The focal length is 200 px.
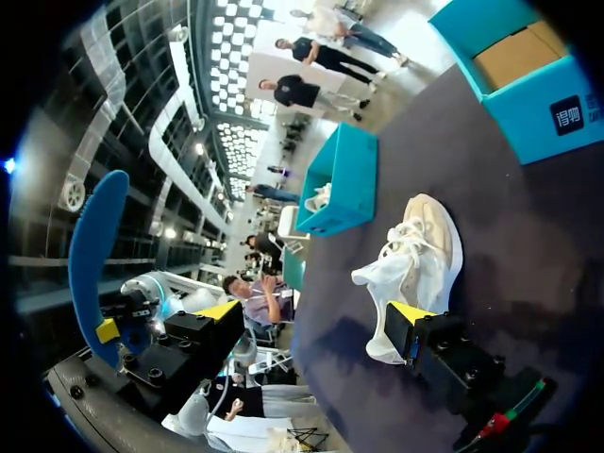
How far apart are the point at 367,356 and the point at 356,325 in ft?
0.328

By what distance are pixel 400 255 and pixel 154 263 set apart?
695.2cm

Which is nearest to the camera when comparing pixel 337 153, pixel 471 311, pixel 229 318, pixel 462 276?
pixel 229 318

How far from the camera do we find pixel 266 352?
3.255m

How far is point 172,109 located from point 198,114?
1.472 meters

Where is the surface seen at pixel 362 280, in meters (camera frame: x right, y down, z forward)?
(0.065, 0.066, 0.259)

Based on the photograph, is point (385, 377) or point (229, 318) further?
point (385, 377)

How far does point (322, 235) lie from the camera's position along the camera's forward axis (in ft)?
2.730

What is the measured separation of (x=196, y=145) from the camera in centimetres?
540.5

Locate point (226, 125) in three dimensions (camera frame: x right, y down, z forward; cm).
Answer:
(-322.0, -383.6, 593.5)

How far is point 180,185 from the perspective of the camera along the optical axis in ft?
16.282

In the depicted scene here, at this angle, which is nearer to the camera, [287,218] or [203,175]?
[287,218]

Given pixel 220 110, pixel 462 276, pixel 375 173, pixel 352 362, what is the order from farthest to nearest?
pixel 220 110, pixel 375 173, pixel 352 362, pixel 462 276

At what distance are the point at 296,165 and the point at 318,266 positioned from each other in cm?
582.3

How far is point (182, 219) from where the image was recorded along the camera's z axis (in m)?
5.813

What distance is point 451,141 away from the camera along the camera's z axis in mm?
296

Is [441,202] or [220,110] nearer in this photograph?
[441,202]

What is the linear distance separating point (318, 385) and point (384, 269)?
0.601 metres

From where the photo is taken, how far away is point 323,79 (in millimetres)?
3935

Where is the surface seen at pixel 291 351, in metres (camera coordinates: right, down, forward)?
(-0.132, 0.662, 0.953)

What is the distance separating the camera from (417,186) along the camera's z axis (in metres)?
0.386

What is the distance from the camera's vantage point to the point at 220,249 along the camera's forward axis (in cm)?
725.4

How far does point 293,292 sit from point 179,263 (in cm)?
655.2
